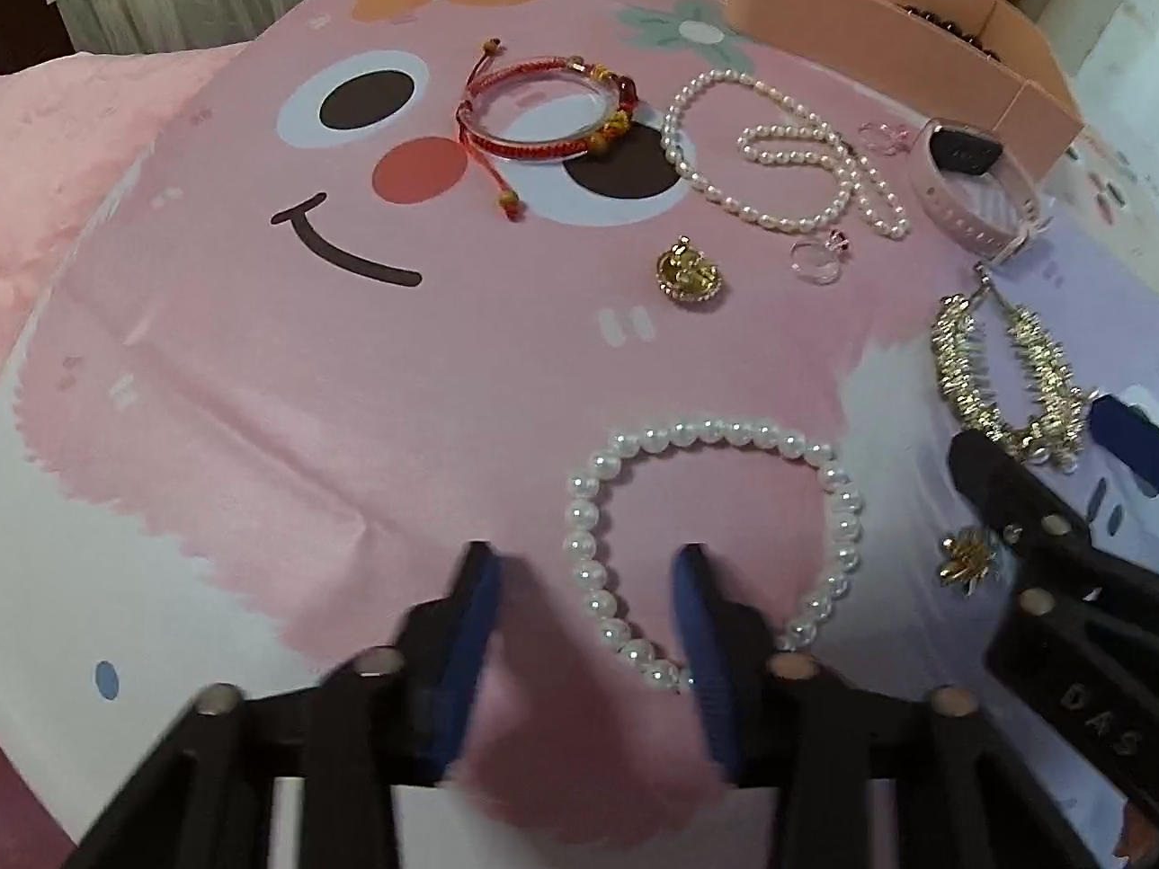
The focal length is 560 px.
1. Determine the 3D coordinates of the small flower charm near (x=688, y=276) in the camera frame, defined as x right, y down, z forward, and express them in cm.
(3.1, -4.1, 15.1)
